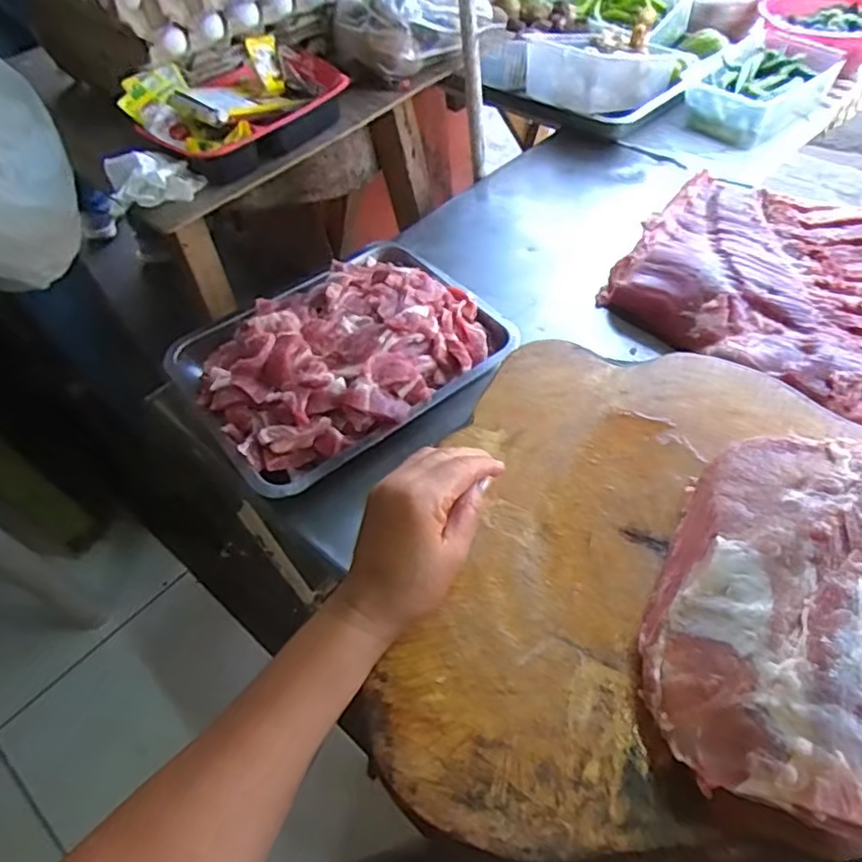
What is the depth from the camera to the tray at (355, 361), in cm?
65.4
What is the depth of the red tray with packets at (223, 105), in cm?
70.6
